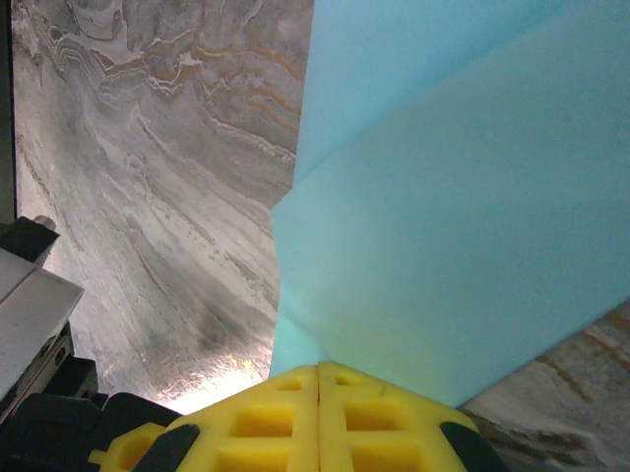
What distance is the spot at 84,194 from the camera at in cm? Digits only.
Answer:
19.1
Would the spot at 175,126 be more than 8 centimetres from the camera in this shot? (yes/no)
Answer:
yes
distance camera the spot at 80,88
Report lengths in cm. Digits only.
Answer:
16.5
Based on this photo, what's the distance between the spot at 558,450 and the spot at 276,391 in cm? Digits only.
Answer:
4.9
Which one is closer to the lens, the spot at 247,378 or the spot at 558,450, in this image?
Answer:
spot at 558,450
